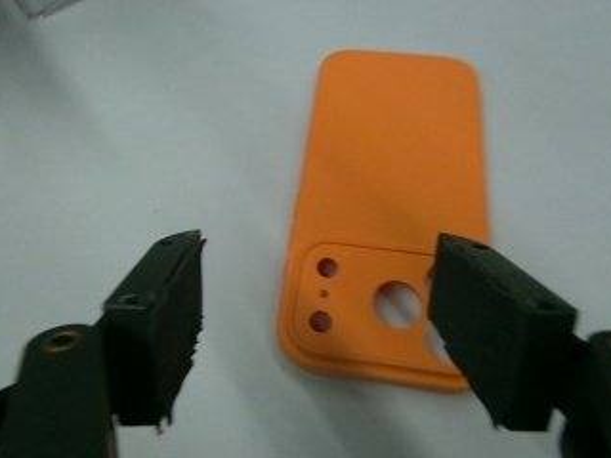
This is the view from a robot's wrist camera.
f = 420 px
[request] Work out which of the spot at pixel (x=14, y=268) and the spot at pixel (x=594, y=416) is closer to the camera. Answer in a sentence.
[reply] Comparing the spot at pixel (x=14, y=268) and the spot at pixel (x=594, y=416), the smaller distance from the camera belongs to the spot at pixel (x=594, y=416).
[request] What's the distance to the orange phone case at (x=392, y=180) from the camera position? (Unit: millimetres) Answer in a sentence.
[reply] By my estimate, the orange phone case at (x=392, y=180) is 171 millimetres from the camera.
[request] From the camera's point of view, is the spot at pixel (x=459, y=380) more than 90 millimetres away? Answer yes or no.
[reply] yes
